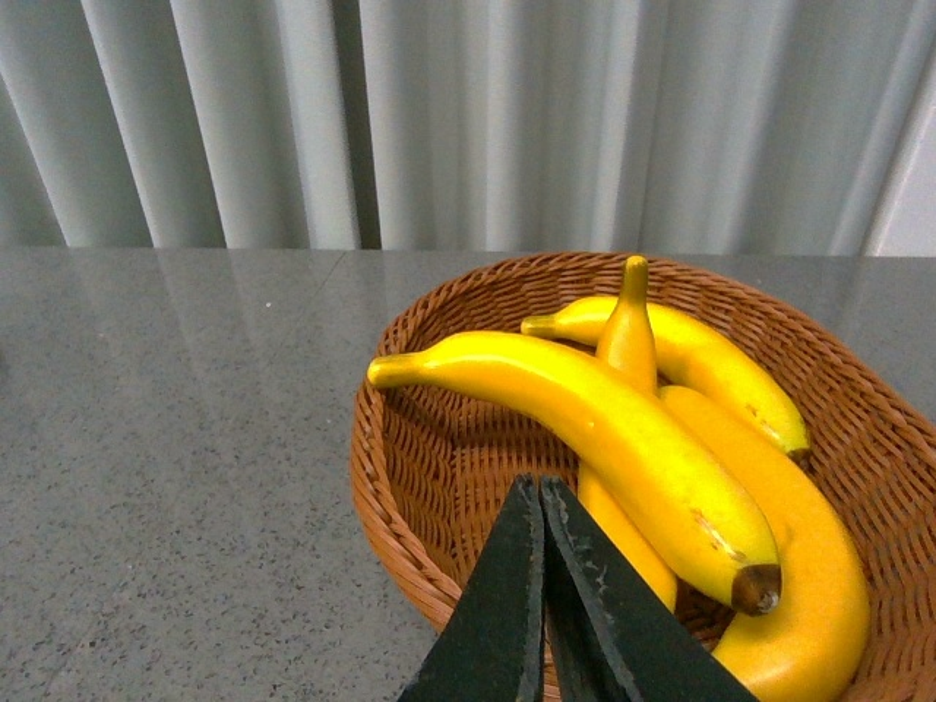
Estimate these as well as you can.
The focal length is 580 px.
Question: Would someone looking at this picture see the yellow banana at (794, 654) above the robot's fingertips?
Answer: No.

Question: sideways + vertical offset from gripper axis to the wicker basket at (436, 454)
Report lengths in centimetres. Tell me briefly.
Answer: Move 2.6 centimeters to the left and 13.2 centimeters down.

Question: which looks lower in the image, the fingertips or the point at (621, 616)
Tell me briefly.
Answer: The point at (621, 616) is lower in the image.

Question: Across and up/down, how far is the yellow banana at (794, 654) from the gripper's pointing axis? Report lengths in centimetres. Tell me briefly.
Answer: It's 9.4 centimeters to the right and 10.2 centimeters down.

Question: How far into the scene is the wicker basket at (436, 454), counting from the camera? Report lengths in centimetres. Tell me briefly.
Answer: The scene depth at the wicker basket is 31.3 centimeters.

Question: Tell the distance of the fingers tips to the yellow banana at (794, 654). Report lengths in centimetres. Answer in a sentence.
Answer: The distance separating the yellow banana at (794, 654) from the fingertips is 14.3 centimeters.

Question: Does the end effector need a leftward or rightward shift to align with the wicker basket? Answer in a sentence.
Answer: To reach the wicker basket, the hand has to go left.

